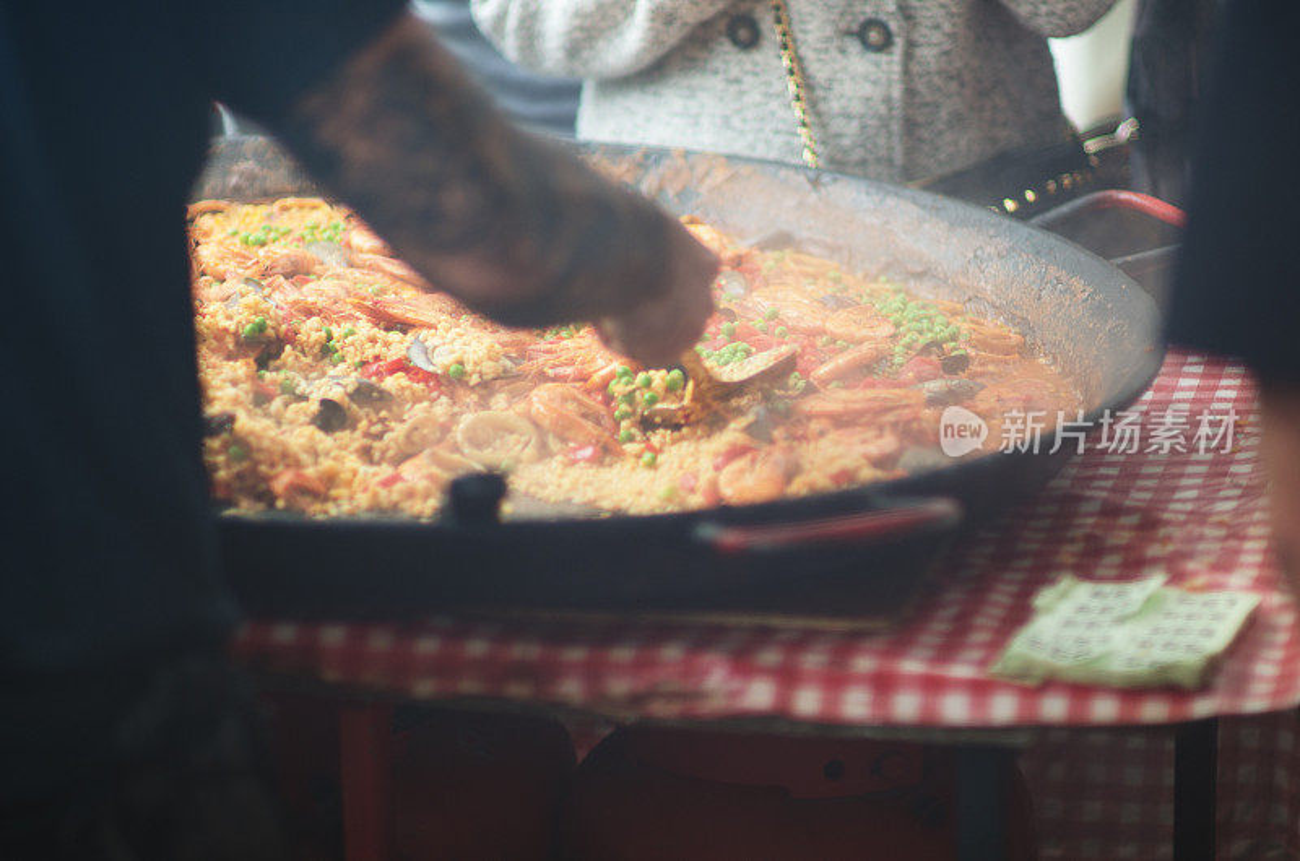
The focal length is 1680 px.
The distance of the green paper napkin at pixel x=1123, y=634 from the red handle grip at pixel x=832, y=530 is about 25 centimeters.
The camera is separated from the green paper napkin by 126 centimeters.
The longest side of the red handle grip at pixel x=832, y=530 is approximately 19 centimeters.
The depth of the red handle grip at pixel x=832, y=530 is 119 centimeters.
